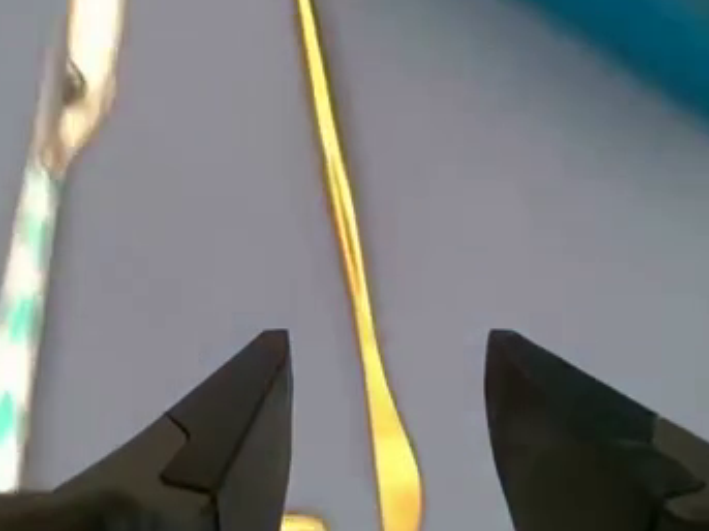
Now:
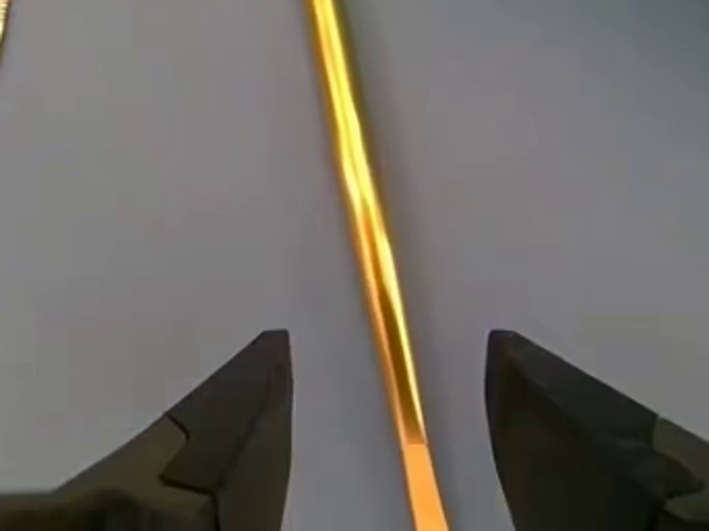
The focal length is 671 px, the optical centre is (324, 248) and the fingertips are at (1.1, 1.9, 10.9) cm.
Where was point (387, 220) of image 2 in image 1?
[356, 215]
